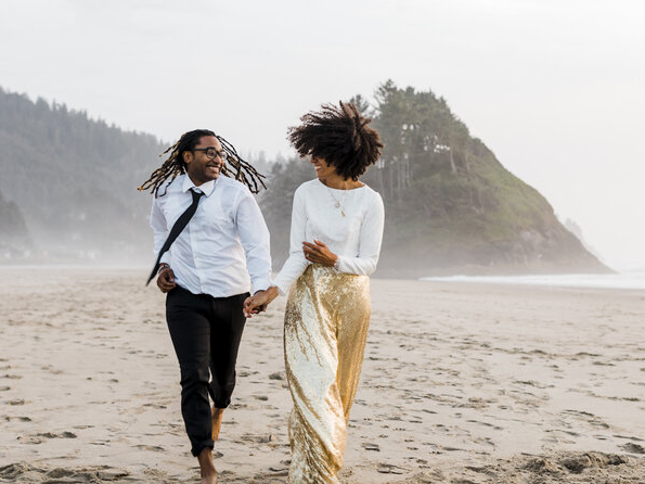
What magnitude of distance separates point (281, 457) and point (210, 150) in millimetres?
2141

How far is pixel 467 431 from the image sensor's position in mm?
5685

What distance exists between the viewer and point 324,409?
155 inches

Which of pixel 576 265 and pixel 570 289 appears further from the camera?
pixel 576 265

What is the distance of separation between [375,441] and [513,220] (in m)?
67.5

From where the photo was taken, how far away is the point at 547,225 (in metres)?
74.1

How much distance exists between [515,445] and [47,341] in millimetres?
7704

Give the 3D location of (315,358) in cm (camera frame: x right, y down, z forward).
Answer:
(-4, 65, 400)

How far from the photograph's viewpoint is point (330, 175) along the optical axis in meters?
4.22

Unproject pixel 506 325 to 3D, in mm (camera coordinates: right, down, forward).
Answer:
(3614, 1626, 14341)

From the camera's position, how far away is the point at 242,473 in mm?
4512

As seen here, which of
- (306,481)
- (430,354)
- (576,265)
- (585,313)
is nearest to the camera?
(306,481)

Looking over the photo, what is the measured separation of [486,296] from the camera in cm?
2404

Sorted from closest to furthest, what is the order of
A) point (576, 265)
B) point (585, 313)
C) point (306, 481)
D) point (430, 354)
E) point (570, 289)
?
point (306, 481) → point (430, 354) → point (585, 313) → point (570, 289) → point (576, 265)

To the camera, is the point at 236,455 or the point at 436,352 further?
the point at 436,352

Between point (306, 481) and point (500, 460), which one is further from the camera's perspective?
point (500, 460)

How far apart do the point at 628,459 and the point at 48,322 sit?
1095cm

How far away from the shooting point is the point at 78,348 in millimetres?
9943

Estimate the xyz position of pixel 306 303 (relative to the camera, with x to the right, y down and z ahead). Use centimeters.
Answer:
(-9, 35, 409)

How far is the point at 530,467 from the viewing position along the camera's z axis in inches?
184

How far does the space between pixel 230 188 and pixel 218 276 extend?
555 mm

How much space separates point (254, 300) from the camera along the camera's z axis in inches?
162

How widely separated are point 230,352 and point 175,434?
4.47 ft
